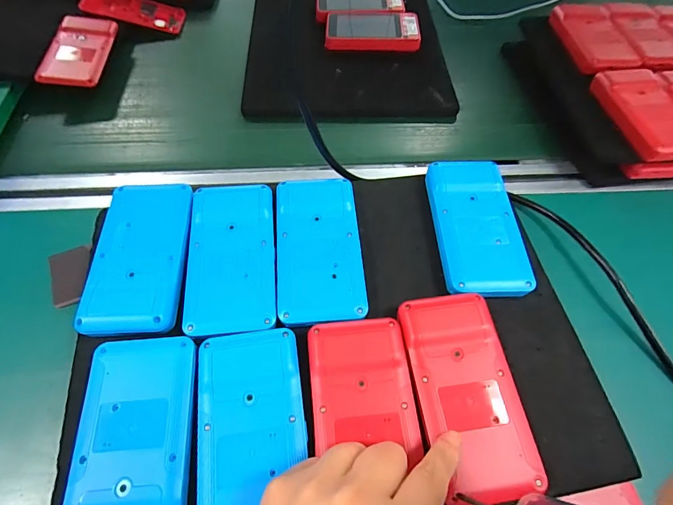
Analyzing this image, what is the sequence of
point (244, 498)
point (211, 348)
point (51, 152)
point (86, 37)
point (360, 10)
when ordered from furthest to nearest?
1. point (360, 10)
2. point (86, 37)
3. point (51, 152)
4. point (211, 348)
5. point (244, 498)

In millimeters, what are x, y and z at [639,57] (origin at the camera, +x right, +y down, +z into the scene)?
(343, -221, 429)

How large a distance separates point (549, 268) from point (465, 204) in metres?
0.122

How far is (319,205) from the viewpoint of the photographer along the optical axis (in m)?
0.298

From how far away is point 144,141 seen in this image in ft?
1.347

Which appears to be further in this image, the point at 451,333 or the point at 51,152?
the point at 51,152

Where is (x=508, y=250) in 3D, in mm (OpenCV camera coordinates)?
(130, -2, 288)

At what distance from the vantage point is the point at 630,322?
31.7cm

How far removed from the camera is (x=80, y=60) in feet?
1.384

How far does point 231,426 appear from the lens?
0.736 ft

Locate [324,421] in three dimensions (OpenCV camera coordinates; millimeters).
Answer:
(-7, 100, 227)

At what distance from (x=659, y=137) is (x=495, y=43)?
0.865 feet

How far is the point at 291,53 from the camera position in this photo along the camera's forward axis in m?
0.477

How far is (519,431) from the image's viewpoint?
0.230 meters

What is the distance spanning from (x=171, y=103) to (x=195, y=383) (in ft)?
1.130

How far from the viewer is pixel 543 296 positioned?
0.285 meters

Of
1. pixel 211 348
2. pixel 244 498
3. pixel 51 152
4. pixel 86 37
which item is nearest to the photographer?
pixel 244 498

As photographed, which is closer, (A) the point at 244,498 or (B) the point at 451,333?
(A) the point at 244,498

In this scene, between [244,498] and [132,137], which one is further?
[132,137]

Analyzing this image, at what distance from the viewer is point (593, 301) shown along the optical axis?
1.103 feet

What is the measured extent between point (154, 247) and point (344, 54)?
0.352 m

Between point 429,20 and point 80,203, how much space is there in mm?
499

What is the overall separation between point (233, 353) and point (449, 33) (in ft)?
1.833
